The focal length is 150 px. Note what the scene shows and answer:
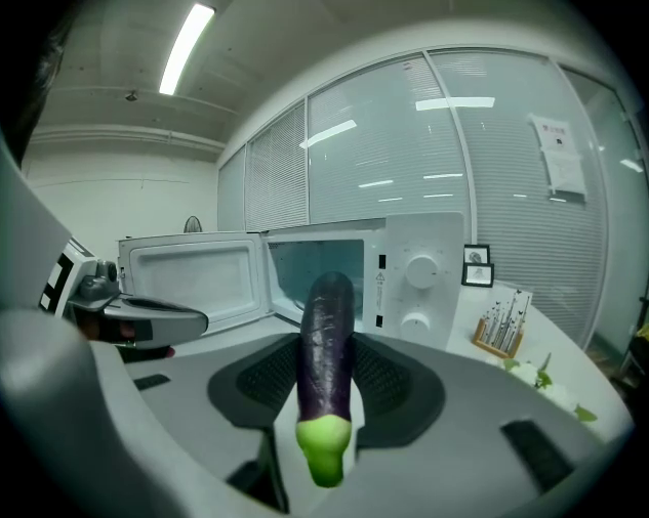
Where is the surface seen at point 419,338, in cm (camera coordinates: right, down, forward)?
(12.3, 10.3, 16.8)

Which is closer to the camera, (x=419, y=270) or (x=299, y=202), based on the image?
(x=419, y=270)

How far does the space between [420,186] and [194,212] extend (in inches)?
121.83

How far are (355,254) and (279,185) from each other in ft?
3.895

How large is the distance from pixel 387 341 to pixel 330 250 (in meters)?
0.530

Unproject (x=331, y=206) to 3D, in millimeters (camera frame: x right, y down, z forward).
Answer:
(51, -375, 1065)

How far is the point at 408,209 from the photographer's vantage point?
78.6 centimetres

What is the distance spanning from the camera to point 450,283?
0.496 ft

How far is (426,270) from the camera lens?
15.6 centimetres

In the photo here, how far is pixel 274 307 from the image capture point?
0.428 metres

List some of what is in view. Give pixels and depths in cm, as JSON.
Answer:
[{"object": "dark purple eggplant", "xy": [327, 337], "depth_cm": 10.1}]

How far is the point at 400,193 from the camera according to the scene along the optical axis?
79.7 centimetres

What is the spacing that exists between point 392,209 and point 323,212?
49.0 centimetres

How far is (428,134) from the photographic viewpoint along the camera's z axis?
637 mm

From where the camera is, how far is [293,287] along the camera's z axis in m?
0.510

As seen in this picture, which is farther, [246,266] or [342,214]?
[342,214]

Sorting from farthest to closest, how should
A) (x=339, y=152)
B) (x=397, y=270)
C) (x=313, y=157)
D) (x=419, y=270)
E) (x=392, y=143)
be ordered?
(x=313, y=157) → (x=339, y=152) → (x=392, y=143) → (x=397, y=270) → (x=419, y=270)

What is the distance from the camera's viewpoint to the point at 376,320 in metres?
0.248
